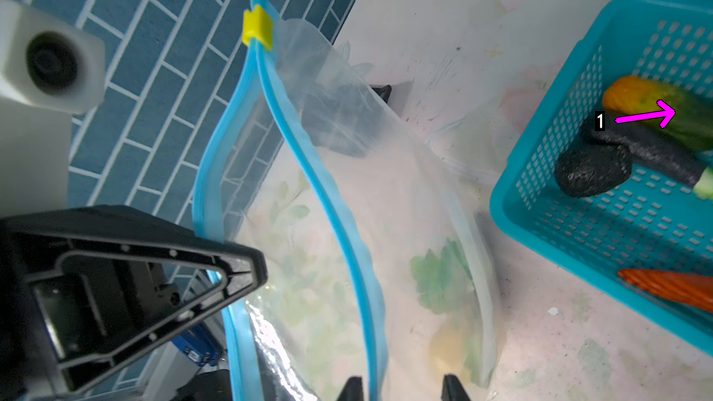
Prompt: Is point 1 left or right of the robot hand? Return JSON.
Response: {"answer": "right"}

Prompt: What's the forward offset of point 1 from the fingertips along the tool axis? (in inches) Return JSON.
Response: {"answer_in": 10.1}

